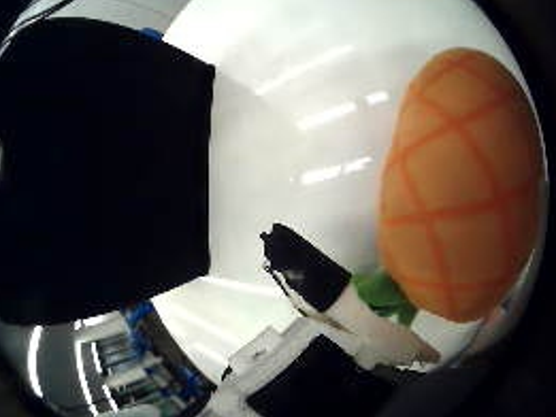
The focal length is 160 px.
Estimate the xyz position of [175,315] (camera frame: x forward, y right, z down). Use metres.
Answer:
(0.277, -0.220, 0.254)

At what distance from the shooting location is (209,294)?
194 mm

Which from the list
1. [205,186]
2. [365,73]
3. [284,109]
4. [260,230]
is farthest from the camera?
[205,186]

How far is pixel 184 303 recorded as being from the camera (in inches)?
9.49

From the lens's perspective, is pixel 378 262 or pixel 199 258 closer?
pixel 378 262

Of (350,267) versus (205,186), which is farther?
(205,186)

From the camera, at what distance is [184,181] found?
0.458 feet

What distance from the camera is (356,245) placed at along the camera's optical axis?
0.340ft

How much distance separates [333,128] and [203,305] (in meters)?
0.275

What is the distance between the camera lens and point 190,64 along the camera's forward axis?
112 millimetres

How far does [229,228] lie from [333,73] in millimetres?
168

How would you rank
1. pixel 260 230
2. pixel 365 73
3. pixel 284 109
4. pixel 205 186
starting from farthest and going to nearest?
pixel 205 186, pixel 260 230, pixel 284 109, pixel 365 73

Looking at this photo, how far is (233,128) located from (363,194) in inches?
5.14

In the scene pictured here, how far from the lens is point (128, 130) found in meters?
0.083

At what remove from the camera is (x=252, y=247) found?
0.484 feet

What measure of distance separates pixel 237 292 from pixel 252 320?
0.122ft

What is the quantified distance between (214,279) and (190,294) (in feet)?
0.295

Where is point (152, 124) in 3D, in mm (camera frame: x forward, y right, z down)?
(99, -107, -72)

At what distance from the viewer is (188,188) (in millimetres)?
145

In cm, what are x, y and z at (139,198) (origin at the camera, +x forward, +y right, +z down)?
(10.3, -11.5, -0.6)

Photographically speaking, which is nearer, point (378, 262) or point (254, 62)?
point (378, 262)

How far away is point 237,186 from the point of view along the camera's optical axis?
0.486ft
